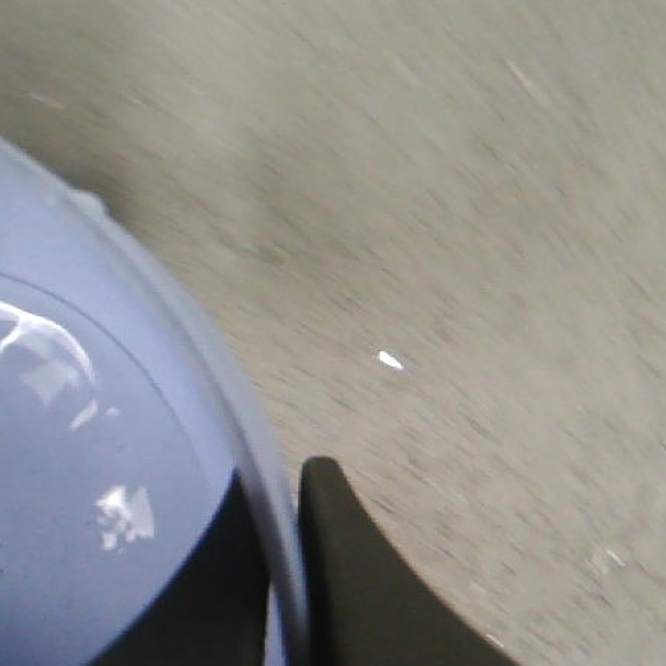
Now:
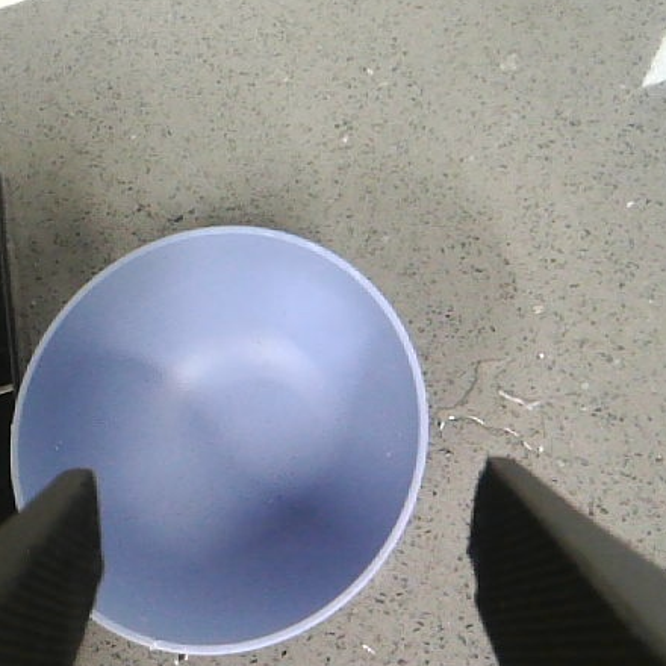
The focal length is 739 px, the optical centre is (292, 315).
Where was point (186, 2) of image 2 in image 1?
out of view
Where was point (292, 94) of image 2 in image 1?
[419, 103]
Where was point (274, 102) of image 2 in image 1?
[396, 111]
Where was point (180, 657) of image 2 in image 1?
out of view
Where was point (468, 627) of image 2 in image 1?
out of view
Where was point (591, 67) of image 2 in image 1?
out of view
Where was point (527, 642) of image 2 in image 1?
on the gripper
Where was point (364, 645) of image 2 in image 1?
out of view
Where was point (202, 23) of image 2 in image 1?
out of view
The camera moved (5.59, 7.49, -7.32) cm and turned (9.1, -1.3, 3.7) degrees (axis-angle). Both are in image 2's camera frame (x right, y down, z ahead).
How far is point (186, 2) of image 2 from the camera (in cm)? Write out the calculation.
Same point in image 1: out of view, so can't triangulate
Estimated depth ~ 42.5 cm
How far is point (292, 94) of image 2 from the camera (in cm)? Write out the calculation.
Same point in image 1: (419, 103)
Lens distortion: small
Without the rotation = (419, 103) rotated by (-9.1, 1.3, -3.7) degrees = (422, 217)
Parallax in x = 422 - 292 = 130 px
Pixels from centre = 422 - 292 = 130 px
Depth = (focal length * move right - pixels from centre * move ahead) / parallax = (739 * 5.59 - 130 * (-7.32)) / 130 = (4131.01 - (-951.6)) / 130 = 5082.61 / 130 = 39.1 cm
